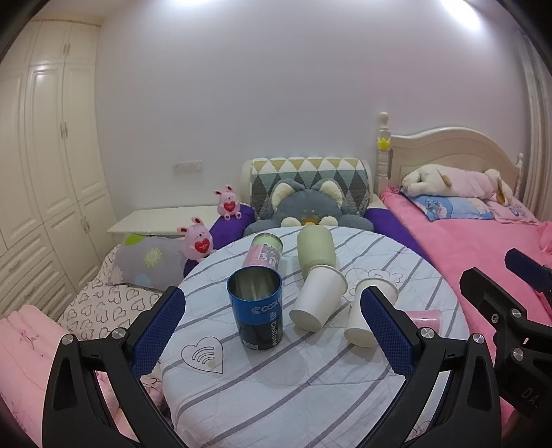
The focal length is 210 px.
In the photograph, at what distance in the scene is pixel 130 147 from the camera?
52.99 inches

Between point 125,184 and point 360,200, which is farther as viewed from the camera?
point 125,184

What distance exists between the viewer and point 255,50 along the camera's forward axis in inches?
37.83

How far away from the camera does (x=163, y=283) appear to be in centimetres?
93.4

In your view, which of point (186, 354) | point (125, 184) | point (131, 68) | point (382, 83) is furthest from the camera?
point (125, 184)

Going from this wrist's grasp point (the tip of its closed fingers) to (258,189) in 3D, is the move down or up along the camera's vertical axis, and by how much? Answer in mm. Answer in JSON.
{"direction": "up", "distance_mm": 235}

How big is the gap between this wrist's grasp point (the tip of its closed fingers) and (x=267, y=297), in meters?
0.099

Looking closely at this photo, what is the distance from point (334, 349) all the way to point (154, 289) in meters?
1.002

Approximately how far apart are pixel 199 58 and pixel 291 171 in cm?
99.1

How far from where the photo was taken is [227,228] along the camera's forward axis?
0.921 m

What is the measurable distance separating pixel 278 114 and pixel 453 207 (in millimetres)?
1150

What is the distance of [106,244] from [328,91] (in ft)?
7.124

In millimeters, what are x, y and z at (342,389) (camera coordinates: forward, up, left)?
(192, -200, -87)

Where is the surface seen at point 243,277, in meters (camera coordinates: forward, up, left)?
(0.267, -0.067, 0.037)

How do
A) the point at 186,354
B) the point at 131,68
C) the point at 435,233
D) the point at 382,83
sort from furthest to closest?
the point at 131,68 → the point at 382,83 → the point at 435,233 → the point at 186,354

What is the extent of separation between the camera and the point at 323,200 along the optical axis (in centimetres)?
100.9

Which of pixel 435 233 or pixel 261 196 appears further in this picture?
pixel 261 196

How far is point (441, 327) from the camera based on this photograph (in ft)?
0.752

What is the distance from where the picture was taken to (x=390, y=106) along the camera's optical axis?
3.289 ft

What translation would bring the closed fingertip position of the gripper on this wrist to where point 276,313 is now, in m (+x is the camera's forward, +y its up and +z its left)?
(0.108, -0.070, -0.006)

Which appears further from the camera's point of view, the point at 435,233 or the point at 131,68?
the point at 131,68

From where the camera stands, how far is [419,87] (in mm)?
891

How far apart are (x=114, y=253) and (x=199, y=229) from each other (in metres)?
0.996

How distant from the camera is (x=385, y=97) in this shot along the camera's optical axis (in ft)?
3.218

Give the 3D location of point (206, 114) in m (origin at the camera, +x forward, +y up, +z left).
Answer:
(1.190, 0.717, 0.420)

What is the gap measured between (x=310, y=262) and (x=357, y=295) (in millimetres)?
110

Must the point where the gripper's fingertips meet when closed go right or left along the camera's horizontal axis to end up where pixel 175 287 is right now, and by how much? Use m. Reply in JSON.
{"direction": "left", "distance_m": 0.050}
